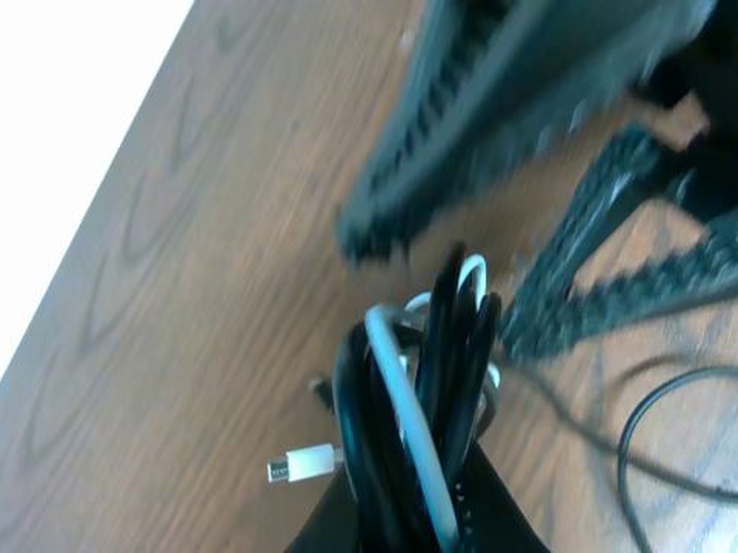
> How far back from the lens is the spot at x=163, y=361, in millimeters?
roughly 451 mm
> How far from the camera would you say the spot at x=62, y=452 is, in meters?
roughly 0.481 m
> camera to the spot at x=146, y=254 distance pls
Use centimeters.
roughly 50.3 cm
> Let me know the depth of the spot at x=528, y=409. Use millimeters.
roughly 293 mm
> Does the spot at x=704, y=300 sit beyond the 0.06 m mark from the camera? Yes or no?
yes
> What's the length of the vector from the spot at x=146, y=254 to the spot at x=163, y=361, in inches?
roughly 4.5 in
